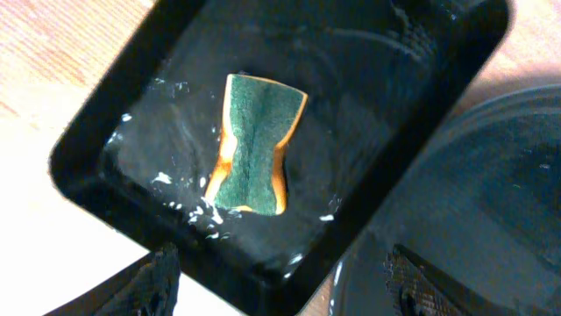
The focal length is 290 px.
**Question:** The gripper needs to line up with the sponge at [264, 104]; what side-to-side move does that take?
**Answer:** Left: 1.2 cm

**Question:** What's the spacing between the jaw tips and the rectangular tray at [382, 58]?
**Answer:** 18.5 cm

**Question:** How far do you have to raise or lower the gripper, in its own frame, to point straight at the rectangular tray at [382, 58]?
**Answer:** Up: 4.5 cm

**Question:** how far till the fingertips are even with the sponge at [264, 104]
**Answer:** 12.1 cm

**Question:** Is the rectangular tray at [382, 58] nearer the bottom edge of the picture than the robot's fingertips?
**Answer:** No

